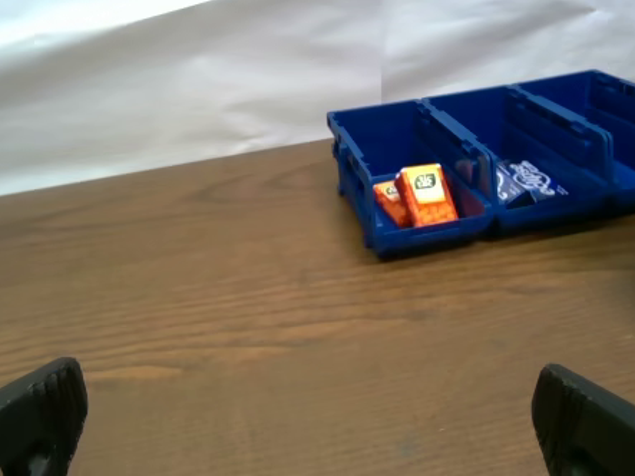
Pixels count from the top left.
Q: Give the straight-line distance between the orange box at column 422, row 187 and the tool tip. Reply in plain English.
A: The gap from the gripper tips to the orange box at column 422, row 187 is around 32.2cm.
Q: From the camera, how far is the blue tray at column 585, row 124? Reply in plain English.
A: The range from the camera to the blue tray at column 585, row 124 is 38.5cm.
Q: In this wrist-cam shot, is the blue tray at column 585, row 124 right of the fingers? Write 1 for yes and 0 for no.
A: 1
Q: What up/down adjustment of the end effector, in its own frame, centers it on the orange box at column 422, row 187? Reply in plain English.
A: The up/down offset of the orange box at column 422, row 187 from the tool axis, in the end effector's frame, is 7.8cm down.
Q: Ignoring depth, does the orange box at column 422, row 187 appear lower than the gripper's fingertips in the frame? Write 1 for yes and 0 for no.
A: 0.
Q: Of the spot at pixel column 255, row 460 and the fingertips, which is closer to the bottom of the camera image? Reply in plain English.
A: The spot at pixel column 255, row 460 is nearer the bottom of the camera image than the fingertips.
